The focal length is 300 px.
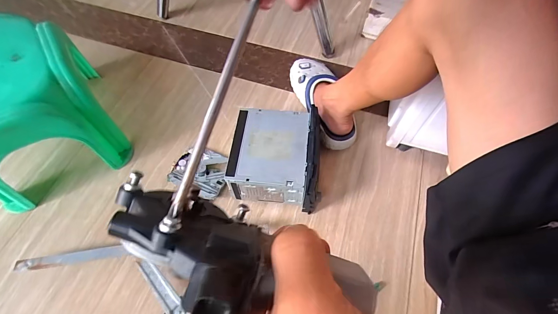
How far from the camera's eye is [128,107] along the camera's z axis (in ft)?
2.443

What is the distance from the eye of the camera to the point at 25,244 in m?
0.601

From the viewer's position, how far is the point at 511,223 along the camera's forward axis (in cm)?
34.8

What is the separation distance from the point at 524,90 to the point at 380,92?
0.684ft

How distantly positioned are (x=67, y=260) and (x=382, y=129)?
739 mm

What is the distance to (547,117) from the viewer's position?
1.022 feet

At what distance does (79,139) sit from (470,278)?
2.157ft

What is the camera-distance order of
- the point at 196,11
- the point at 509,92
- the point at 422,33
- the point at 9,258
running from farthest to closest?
the point at 196,11 > the point at 9,258 > the point at 422,33 > the point at 509,92

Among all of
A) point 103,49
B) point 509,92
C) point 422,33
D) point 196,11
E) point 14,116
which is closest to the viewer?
point 509,92

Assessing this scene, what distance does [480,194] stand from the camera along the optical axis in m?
0.369

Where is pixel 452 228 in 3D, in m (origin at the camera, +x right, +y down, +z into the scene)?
(0.243, 0.100, 0.419)

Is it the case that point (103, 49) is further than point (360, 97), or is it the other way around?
point (103, 49)

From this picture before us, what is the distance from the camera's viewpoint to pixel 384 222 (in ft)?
2.121

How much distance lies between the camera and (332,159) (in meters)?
0.731

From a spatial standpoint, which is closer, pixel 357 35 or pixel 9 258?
pixel 9 258

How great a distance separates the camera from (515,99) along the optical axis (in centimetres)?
31.6

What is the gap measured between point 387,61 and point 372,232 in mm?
359

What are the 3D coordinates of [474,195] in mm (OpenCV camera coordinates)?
(246, 48, 376)

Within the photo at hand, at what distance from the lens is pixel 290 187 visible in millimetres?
574

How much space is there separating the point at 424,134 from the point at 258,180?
15.07 inches

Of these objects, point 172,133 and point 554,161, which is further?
point 172,133

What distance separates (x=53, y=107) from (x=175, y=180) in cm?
25.4

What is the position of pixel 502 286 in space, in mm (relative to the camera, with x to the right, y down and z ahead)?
(213, 123, 286)
